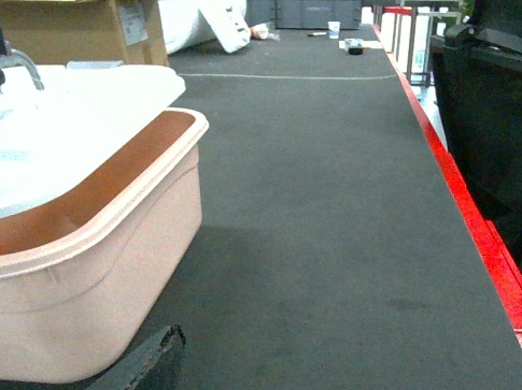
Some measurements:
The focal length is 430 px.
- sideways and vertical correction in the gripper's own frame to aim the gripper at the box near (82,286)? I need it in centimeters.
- Move 17.1 cm left and 10.3 cm down.
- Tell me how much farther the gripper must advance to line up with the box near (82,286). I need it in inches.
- 6.3 in in the pointing direction.
